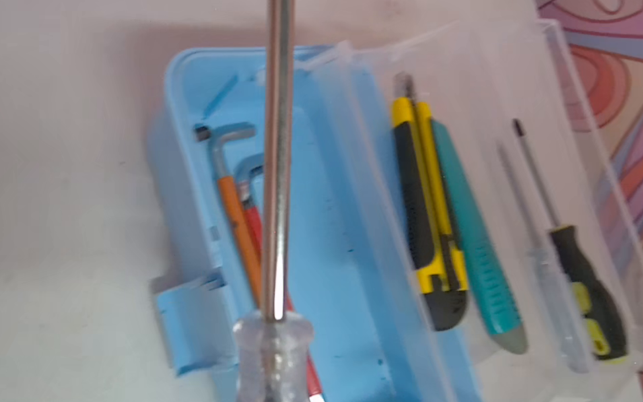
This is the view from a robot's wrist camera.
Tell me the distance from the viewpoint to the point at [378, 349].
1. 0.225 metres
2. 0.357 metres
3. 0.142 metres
2.
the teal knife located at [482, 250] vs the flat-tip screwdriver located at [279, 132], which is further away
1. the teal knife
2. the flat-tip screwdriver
1.
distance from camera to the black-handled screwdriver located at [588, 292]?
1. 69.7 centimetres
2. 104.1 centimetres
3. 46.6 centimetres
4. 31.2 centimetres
4.
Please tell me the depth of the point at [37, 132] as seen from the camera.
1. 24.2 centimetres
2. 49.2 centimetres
1.
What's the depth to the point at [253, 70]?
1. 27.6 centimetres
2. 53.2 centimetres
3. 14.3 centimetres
1.
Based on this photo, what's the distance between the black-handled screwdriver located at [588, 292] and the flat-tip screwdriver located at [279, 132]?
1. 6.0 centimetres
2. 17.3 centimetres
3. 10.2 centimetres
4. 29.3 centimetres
4.
